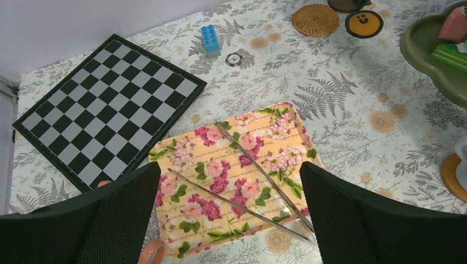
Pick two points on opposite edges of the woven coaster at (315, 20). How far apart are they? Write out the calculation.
Physical span ≈ 10.8 cm
Edges: (292, 20), (338, 20)
Span in pixels = 338 − 292 = 46 px
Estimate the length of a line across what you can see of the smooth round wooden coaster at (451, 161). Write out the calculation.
Physical span ≈ 6.7 cm
Edges: (448, 156), (456, 196)
Span in pixels = √((456 − 448)² + (196 − 156)²) = 41 px
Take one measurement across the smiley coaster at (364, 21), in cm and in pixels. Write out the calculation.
Physical span ≈ 8.3 cm
Edges: (345, 24), (383, 24)
Span in pixels = 383 − 345 = 38 px
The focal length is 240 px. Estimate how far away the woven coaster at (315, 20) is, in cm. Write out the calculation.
Distance from the camera = focal length × physical span ÷ span in pixels = 240 × 10.8 ÷ 46 = 56.3 cm
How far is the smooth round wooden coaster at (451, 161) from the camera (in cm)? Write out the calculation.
Distance from the camera = focal length × physical span ÷ span in pixels = 240 × 6.7 ÷ 41 = 39.2 cm
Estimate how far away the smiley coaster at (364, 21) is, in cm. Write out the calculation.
Distance from the camera = focal length × physical span ÷ span in pixels = 240 × 8.3 ÷ 38 = 52.4 cm
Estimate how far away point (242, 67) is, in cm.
53.4
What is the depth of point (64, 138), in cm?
48.7
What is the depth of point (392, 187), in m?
0.39
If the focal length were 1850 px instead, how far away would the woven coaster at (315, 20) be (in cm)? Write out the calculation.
Distance from the camera = focal length × physical span ÷ span in pixels = 1850 × 10.8 ÷ 46 = 434.3 cm
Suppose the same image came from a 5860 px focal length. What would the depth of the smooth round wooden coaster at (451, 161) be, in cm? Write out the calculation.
Distance from the camera = focal length × physical span ÷ span in pixels = 5860 × 6.7 ÷ 41 = 957.6 cm
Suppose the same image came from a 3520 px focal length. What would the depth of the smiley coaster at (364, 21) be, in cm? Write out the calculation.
Distance from the camera = focal length × physical span ÷ span in pixels = 3520 × 8.3 ÷ 38 = 768.8 cm
